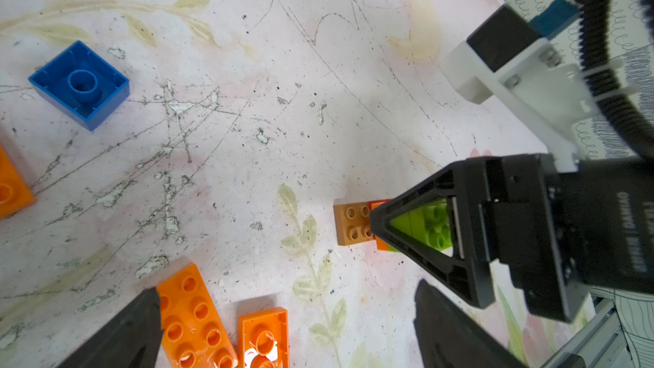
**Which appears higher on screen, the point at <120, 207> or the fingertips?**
In the picture, the point at <120, 207> appears higher than the fingertips.

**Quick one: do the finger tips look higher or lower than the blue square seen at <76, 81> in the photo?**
In the photo, the finger tips appear lower than the blue square seen at <76, 81>.

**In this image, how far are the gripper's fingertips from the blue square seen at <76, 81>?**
The blue square seen at <76, 81> is 6.1 in away.

